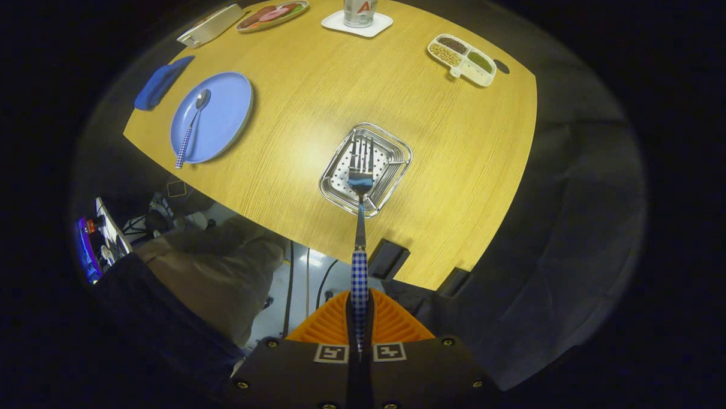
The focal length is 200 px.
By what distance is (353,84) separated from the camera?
0.910 ft

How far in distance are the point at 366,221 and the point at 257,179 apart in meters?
0.20

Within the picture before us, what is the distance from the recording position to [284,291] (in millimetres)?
1143

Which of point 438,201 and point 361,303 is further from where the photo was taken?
point 438,201

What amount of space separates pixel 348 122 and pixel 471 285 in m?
0.49

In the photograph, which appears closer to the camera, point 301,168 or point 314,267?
point 301,168

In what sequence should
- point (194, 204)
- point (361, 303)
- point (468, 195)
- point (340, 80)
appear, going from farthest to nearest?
1. point (194, 204)
2. point (468, 195)
3. point (340, 80)
4. point (361, 303)

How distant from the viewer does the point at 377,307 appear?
104 mm

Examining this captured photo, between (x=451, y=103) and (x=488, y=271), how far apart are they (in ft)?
1.43

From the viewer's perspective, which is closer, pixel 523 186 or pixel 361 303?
pixel 361 303

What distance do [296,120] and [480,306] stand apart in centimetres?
65.1

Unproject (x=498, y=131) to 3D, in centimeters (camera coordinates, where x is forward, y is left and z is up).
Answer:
(31.5, -28.3, 18.2)

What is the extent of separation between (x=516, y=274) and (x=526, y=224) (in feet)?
0.49

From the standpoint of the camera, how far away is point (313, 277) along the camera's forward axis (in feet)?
3.66

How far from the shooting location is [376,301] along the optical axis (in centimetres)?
11.1

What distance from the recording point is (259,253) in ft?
1.66

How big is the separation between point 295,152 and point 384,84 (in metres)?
0.20

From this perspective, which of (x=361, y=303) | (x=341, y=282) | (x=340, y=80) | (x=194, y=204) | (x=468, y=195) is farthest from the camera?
(x=341, y=282)

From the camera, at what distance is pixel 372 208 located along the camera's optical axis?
315 mm

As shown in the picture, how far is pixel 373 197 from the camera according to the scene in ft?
1.04

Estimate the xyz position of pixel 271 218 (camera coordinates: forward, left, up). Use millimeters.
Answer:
(306, 155, -26)

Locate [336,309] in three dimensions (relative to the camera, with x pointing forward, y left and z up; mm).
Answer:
(104, 16, -73)

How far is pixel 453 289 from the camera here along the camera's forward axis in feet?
1.18
